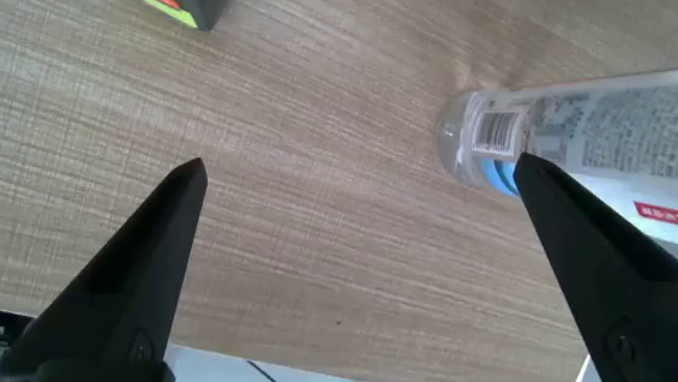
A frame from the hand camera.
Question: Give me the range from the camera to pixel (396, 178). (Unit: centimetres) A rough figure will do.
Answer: Looks like 24 cm.

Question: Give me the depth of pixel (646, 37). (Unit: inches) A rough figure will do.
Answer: It's roughly 11 in from the lens.

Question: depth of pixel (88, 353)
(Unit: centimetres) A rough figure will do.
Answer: Looks like 6 cm.

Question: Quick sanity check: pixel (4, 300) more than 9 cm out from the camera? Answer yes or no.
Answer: yes

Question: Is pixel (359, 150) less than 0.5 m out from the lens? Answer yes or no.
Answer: yes

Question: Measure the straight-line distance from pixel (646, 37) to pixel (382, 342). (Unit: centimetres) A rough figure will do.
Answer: I'd say 28 cm.

